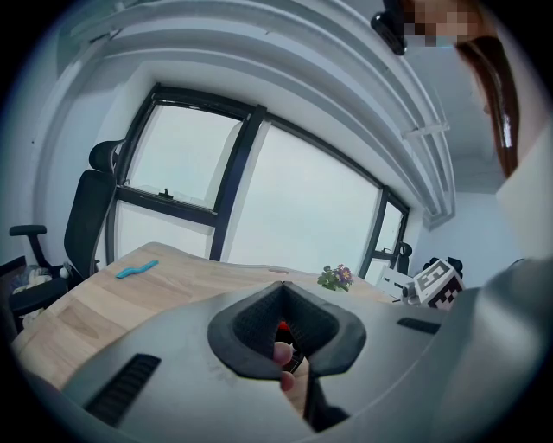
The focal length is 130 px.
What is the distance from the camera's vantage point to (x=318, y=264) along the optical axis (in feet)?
4.05

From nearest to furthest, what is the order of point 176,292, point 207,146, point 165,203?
1. point 176,292
2. point 165,203
3. point 207,146

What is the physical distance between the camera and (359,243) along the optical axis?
1397 mm

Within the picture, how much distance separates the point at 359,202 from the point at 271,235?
3.448 feet

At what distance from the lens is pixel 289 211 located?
1061mm

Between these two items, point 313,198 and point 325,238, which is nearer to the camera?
point 313,198

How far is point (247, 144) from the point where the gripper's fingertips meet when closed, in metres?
0.91

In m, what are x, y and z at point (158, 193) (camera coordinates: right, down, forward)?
(-0.854, -0.189, 0.719)

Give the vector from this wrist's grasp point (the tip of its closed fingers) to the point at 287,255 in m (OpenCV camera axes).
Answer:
(0.064, 0.259, 1.000)

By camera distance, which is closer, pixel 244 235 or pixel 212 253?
pixel 212 253

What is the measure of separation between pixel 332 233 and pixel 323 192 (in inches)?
16.21

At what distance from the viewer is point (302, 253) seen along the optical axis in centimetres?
115.8

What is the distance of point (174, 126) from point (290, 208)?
3.674ft

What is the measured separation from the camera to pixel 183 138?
72.2 cm

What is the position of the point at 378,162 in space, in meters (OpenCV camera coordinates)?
(0.924, -0.540, 0.986)

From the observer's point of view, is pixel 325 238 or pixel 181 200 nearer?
pixel 181 200

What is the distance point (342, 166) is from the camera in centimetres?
117.5

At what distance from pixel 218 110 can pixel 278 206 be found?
87.1 cm

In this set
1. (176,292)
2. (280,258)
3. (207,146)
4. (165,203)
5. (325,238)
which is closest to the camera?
(176,292)

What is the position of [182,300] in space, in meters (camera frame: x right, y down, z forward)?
(-0.267, 0.225, 0.279)

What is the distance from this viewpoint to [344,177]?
3.929 feet

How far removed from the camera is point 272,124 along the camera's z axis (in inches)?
35.53

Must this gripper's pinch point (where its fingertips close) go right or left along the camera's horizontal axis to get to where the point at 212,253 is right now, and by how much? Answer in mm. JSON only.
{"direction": "left", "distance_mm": 464}

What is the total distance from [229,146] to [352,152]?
41.60 inches

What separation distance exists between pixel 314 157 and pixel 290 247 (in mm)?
831

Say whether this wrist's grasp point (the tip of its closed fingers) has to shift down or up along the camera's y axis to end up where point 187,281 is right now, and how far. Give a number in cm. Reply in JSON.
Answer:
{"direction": "down", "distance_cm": 15.5}

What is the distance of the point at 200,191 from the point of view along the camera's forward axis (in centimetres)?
83.2
